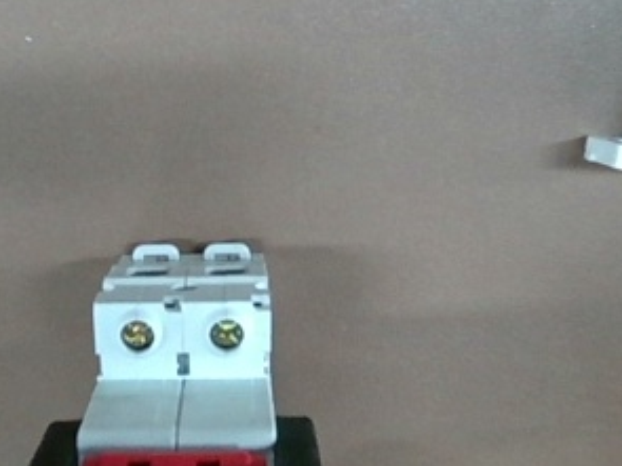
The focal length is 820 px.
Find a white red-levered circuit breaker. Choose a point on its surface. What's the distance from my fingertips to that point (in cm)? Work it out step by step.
Where the fingertips would meet: at (179, 462), depth: about 16.4 cm
White red-levered circuit breaker: at (178, 424), depth: about 14.8 cm
Ahead = object depth - fingertip depth = 14.8 - 16.4 = -1.6 cm
Right of the fingertips: about 0.1 cm
Down from the fingertips: about -1.3 cm
Total distance = sqrt(ahead^2 + right^2 + down^2) = sqrt((-1.6)^2 + 0.1^2 + (-1.3)^2) = 2.1 cm
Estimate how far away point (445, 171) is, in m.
0.199
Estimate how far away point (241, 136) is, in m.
0.199
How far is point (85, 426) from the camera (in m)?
0.147
